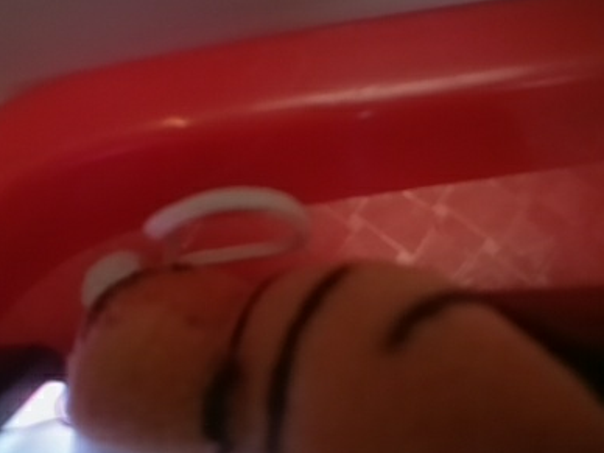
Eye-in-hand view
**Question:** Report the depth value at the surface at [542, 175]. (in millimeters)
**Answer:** Around 81 millimeters

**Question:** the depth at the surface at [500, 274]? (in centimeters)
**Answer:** Around 8.0 centimeters

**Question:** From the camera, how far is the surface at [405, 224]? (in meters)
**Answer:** Around 0.081 meters

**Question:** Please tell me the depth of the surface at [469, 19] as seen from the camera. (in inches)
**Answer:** Around 2.9 inches

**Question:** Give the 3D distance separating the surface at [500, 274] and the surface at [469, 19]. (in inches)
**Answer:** Around 1.5 inches

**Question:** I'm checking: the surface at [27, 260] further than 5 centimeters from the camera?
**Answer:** Yes

